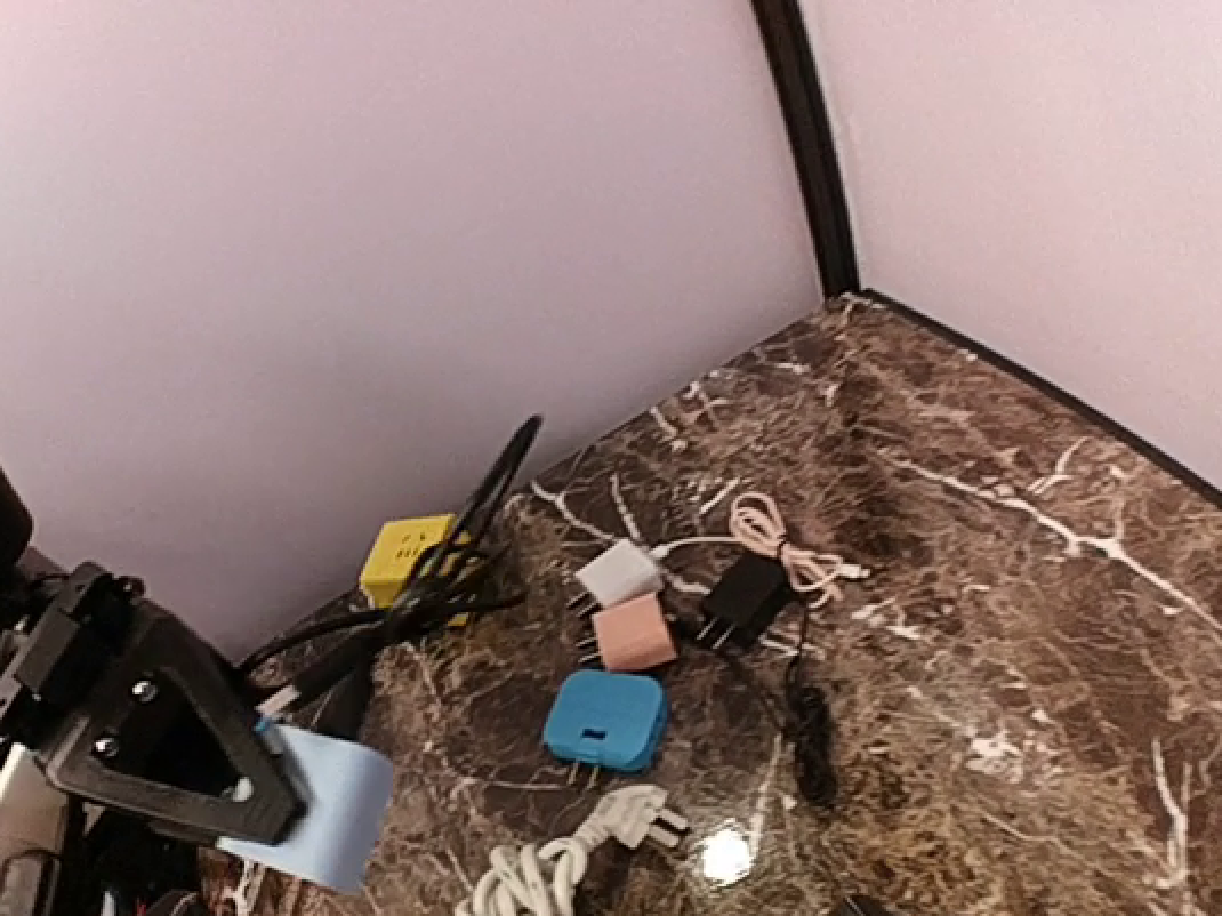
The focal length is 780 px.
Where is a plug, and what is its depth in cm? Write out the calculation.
Location: (750, 595)
Opposite edges: (709, 643), (777, 563)
Apparent size = √((777 − 709)² + (643 − 563)²) = 105 px
Actual size ≈ 6.3 cm
Distance from the camera = focal length × actual size / apparent size = 780 × 6.3 / 105 = 46.8 cm
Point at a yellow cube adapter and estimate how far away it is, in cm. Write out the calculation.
Location: (398, 542)
Opposite edges: (365, 592), (424, 517)
Apparent size = √((424 − 365)² + (592 − 517)²) = 95 px
Actual size ≈ 6.9 cm
Distance from the camera = focal length × actual size / apparent size = 780 × 6.9 / 95 = 56.7 cm
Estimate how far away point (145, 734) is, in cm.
22.1
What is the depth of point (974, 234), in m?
0.503
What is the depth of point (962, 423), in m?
0.499
